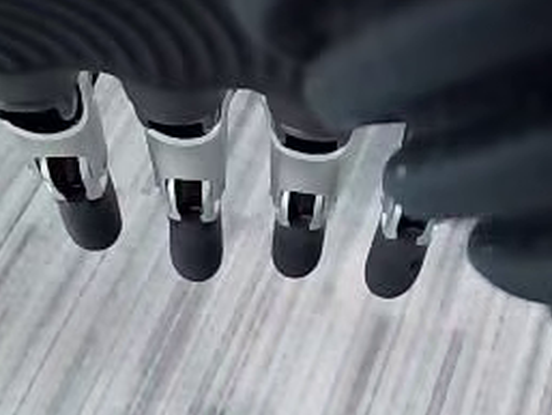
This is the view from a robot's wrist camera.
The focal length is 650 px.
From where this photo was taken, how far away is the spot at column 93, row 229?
~18.1cm
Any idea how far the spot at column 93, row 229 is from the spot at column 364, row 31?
~13.2cm
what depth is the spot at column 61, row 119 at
~12.8cm
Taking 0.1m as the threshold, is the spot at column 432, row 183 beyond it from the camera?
No
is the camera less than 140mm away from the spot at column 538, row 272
Yes
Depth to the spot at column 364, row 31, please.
~6.4cm
